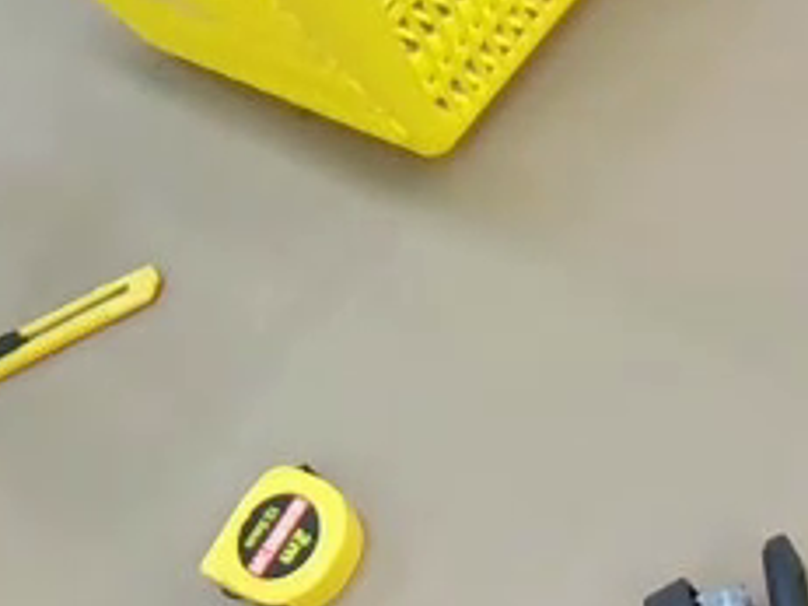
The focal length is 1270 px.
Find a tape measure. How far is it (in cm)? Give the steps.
Position in the image: (292, 548)
Opposite edges: (252, 605), (330, 488)
Apparent size = √((330 - 252)² + (605 - 488)²) = 141 px
Actual size ≈ 5.8 cm
Distance = focal length × actual size / apparent size = 1270 × 5.8 / 141 = 52.2 cm
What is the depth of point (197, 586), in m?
0.56
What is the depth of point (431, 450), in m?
0.54
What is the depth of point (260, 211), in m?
0.67
